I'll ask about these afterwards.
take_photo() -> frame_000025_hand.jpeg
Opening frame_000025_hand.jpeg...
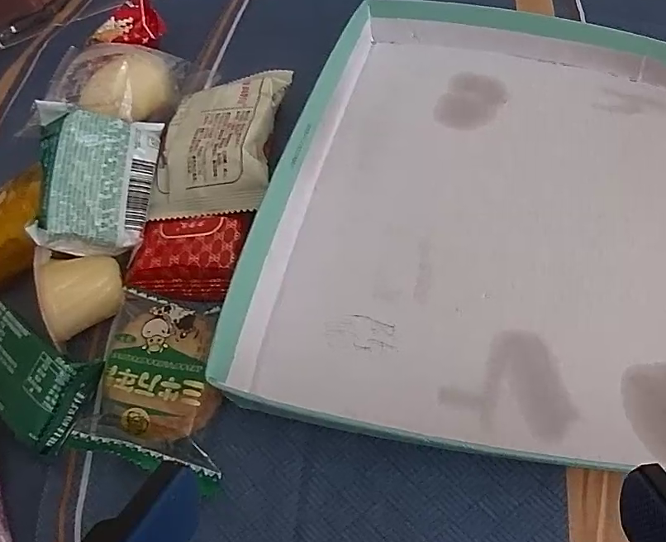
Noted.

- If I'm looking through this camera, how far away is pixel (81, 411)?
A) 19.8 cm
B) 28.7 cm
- A
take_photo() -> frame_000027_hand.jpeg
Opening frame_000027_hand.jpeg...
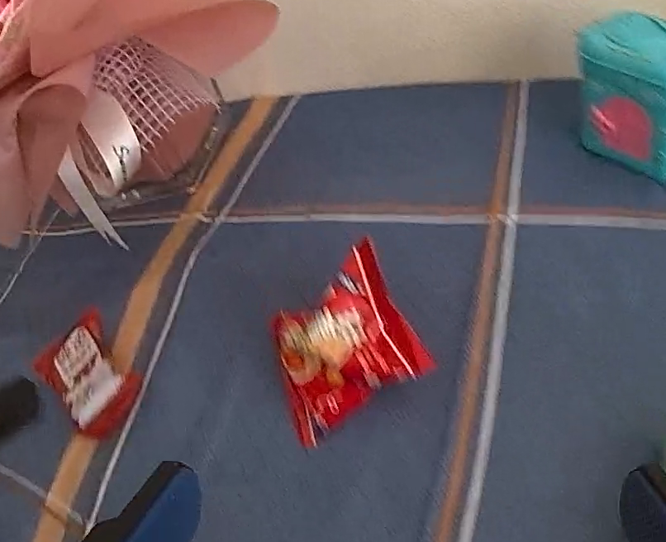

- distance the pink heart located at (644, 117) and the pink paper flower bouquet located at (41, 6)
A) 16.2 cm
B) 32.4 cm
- B
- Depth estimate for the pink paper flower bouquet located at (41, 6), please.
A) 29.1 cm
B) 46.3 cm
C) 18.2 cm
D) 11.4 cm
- C
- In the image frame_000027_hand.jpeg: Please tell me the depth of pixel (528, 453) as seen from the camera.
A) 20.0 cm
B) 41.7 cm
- A
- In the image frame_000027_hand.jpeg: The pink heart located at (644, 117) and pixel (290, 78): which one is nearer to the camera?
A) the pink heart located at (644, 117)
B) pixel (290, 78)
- A
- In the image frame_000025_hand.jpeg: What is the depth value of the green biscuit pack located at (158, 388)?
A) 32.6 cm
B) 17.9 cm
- B
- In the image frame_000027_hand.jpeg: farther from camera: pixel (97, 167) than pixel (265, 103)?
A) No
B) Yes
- A
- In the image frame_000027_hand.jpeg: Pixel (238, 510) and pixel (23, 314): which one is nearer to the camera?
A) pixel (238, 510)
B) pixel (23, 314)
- A
